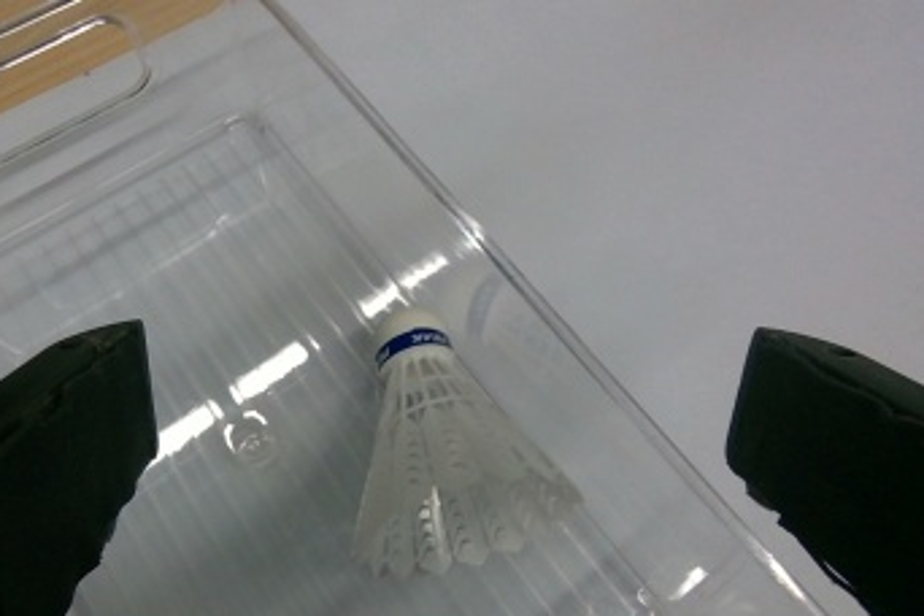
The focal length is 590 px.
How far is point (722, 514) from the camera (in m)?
0.20
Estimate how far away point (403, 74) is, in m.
0.26
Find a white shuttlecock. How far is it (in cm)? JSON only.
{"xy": [463, 490], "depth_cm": 19.6}
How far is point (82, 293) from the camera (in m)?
0.22
